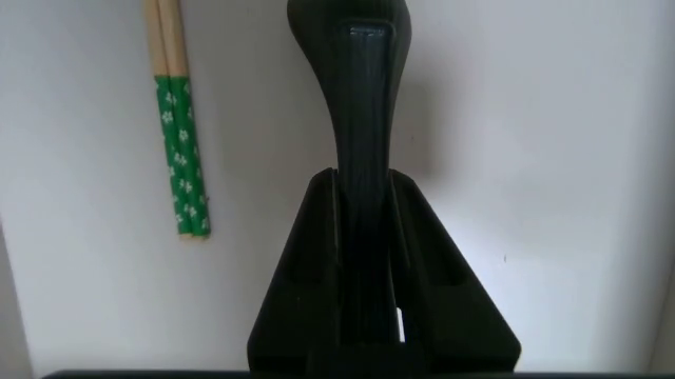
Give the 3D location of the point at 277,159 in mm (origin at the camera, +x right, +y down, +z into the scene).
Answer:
(-28, -15, 168)

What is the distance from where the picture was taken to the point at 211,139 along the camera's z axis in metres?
0.17

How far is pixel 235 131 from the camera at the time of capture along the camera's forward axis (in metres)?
0.17

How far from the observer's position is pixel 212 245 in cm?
18.1

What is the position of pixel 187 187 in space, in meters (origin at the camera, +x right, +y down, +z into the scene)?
(-0.072, -0.001, 0.167)

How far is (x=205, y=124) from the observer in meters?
0.16

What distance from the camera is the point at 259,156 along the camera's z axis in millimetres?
168

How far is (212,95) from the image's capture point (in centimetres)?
16.0

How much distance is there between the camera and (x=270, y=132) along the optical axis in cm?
16.4

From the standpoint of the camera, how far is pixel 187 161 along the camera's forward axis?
0.537ft

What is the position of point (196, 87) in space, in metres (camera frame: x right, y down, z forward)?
(-0.064, -0.048, 0.159)

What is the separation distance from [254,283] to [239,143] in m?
0.08

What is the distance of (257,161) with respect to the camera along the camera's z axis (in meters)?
0.17

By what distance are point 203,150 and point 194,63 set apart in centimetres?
4.0
